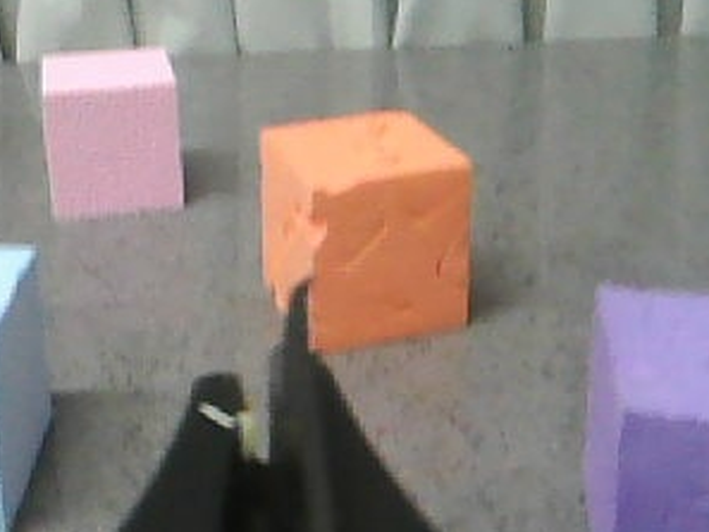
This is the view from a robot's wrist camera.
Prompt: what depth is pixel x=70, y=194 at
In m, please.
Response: Approx. 0.519m

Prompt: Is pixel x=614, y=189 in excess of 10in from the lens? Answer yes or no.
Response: Yes

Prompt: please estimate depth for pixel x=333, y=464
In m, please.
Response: Approx. 0.095m

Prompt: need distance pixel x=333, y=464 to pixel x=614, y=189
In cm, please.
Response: Approx. 47.0cm

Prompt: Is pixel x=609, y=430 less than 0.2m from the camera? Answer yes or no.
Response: No

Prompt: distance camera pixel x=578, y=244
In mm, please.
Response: Approx. 494mm

